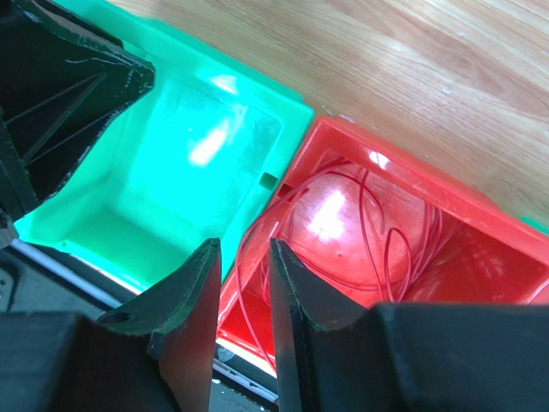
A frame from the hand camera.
Which has the larger distance to the camera, the point at (421,370) or the point at (337,210)?
A) the point at (421,370) B) the point at (337,210)
B
Which has the larger distance to the camera, the point at (495,268) or the point at (172,134)?
A) the point at (495,268) B) the point at (172,134)
B
Which has the larger distance to the camera, the point at (390,82) or the point at (237,313)?
A) the point at (390,82) B) the point at (237,313)
B
